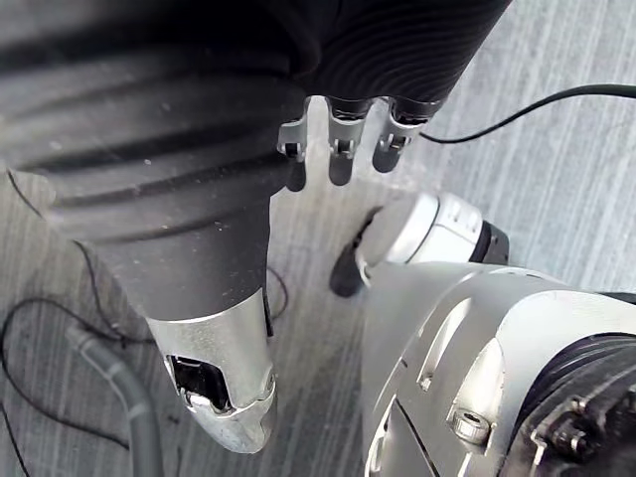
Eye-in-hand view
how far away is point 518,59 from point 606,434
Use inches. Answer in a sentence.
It's about 27 inches.
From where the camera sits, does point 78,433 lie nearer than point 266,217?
no
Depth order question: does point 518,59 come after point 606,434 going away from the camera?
yes
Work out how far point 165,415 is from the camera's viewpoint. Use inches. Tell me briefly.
Close to 26 inches.
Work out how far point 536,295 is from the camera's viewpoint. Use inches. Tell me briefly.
5 inches or so.
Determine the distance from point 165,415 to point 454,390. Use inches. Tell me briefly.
approx 28 inches
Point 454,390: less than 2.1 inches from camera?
no
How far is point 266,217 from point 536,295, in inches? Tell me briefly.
About 5 inches apart.
